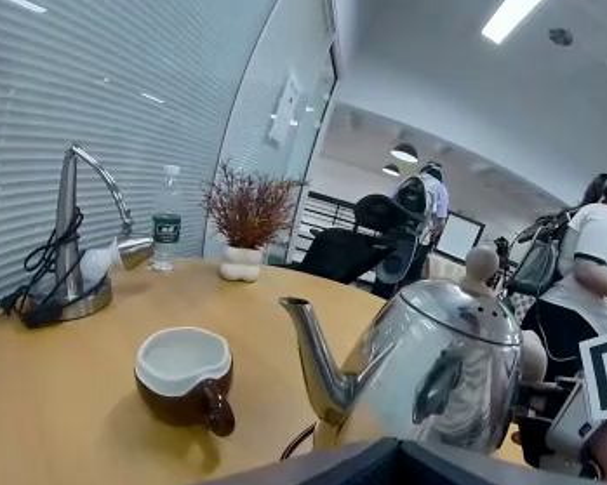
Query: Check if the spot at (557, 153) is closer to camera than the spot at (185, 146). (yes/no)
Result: No
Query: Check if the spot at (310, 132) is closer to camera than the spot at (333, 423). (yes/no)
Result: No
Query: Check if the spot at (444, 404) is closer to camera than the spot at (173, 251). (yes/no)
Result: Yes
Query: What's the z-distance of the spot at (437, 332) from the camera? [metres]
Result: Approximately 0.122 metres
